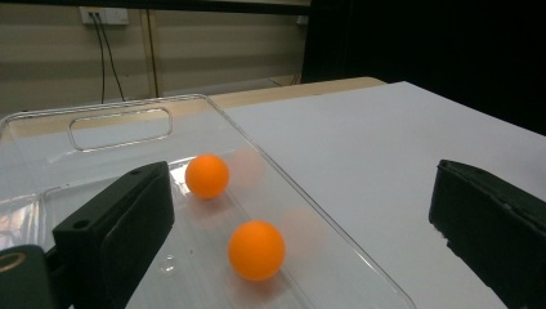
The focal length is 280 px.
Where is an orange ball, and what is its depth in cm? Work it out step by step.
Pixel: (256, 241)
Edges: (256, 220), (256, 280)
Span in pixels = 280 - 220 = 60 px
Actual span ≈ 3.9 cm
Depth = focal length · actual span / span in pixels = 280 · 3.9 / 60 = 18.2 cm
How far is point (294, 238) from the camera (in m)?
0.244
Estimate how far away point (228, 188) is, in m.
0.289
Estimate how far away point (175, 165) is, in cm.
30.7
